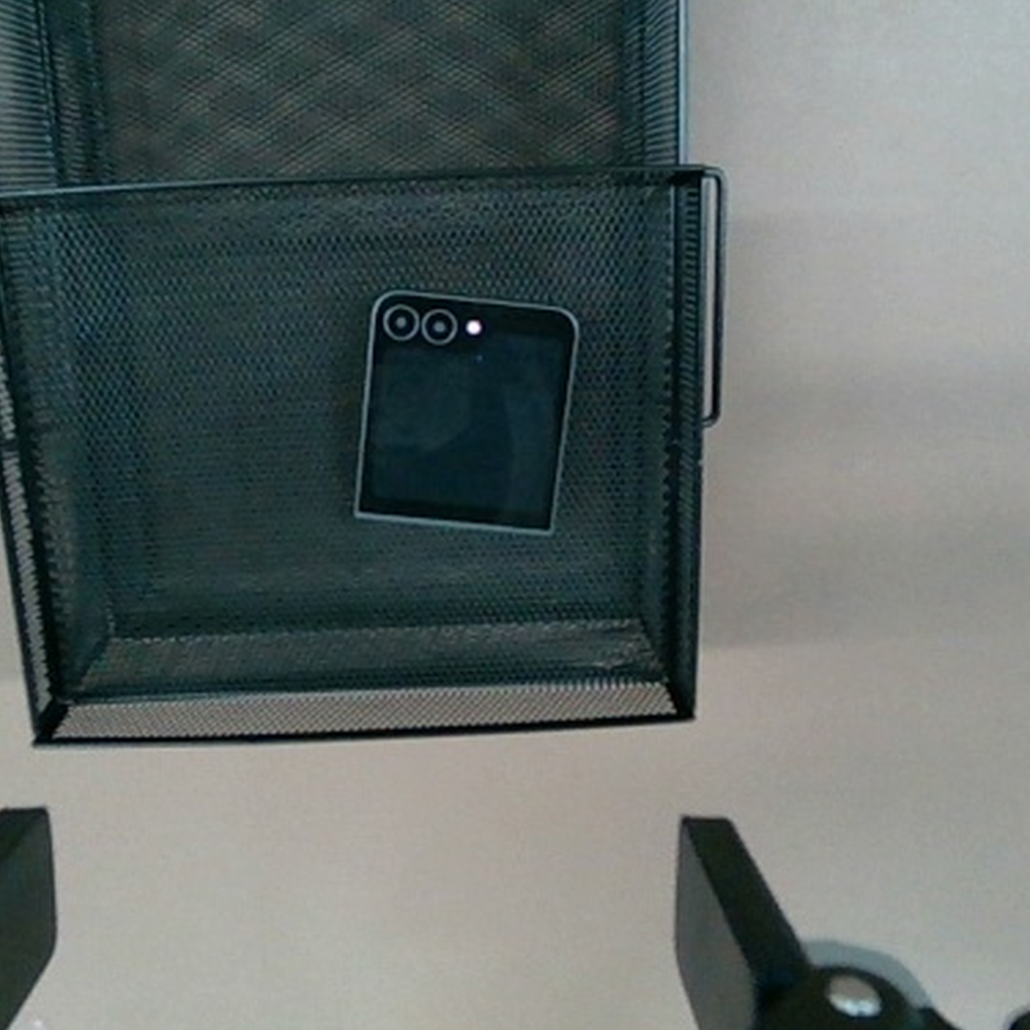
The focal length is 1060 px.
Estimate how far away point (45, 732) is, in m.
0.389
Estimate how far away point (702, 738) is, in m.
0.562
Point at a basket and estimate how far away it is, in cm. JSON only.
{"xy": [204, 604], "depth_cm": 54.0}
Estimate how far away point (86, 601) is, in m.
0.436
